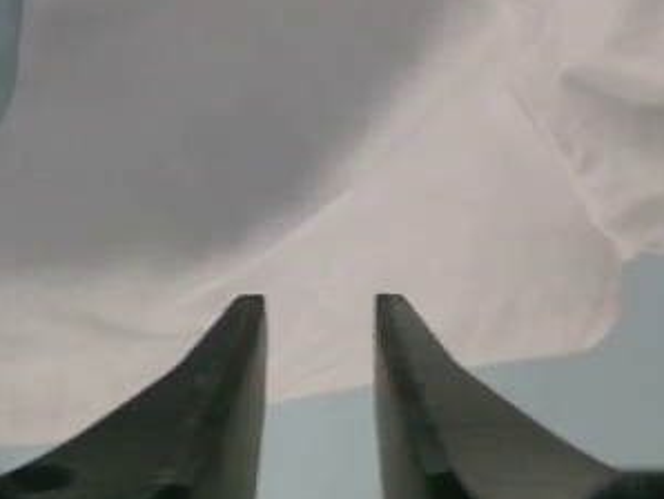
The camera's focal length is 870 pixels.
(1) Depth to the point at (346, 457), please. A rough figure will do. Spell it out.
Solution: Twenty-nine centimetres
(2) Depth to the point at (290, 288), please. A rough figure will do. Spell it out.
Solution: Twenty-one centimetres
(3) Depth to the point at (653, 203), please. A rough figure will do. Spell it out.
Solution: Twenty-six centimetres
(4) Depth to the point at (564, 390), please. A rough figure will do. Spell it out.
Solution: Thirty-one centimetres
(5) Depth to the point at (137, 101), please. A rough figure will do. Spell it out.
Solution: Seventeen centimetres
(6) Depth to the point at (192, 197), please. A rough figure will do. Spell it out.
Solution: Seventeen centimetres
